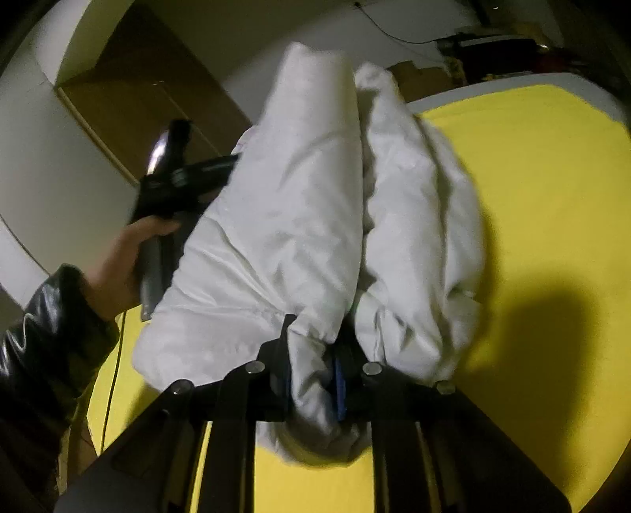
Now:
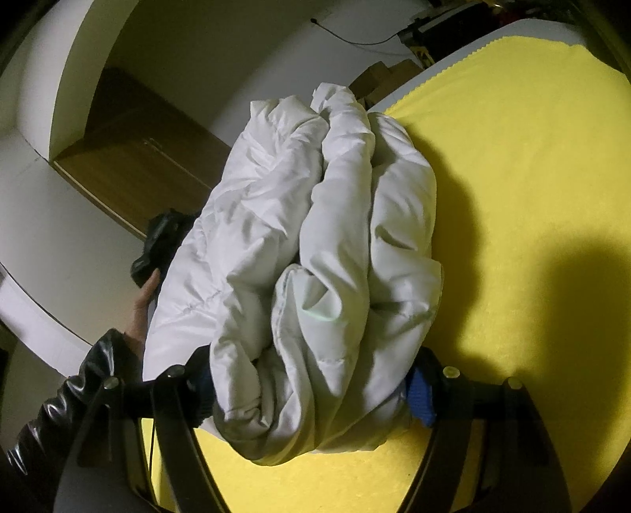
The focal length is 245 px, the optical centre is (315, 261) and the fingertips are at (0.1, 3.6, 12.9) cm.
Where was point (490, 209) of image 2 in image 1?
[510, 248]
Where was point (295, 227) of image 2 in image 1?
[359, 247]
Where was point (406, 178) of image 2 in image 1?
[468, 218]
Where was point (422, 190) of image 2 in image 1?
[480, 233]
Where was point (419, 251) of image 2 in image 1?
[471, 295]
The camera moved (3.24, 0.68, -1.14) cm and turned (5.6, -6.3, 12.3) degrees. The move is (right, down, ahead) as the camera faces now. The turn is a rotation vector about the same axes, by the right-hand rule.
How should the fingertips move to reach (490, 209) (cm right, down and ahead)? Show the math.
Match in image 1: (510, 248)
Lens distortion: too large to triangulate
Depth by eye ~ 13.1 cm
Right of the camera ~ 11.9 cm
Down from the camera ~ -3.5 cm
From the fingertips = (right, down, depth) - fingertips = (11.9, -3.5, 13.1) - (0.1, 3.6, 12.9) = (11.8, -7.1, 0.2) cm
Would the fingertips close on that exact spot? no
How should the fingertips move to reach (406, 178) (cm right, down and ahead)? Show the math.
Match in image 1: (468, 218)
Lens distortion: too large to triangulate
Depth by eye ~ 12.9 cm
Right of the camera ~ 5.3 cm
Down from the camera ~ -4.8 cm
From the fingertips = (right, down, depth) - fingertips = (5.3, -4.8, 12.9) - (0.1, 3.6, 12.9) = (5.2, -8.4, 0.0) cm
Would the fingertips close on that exact spot? no
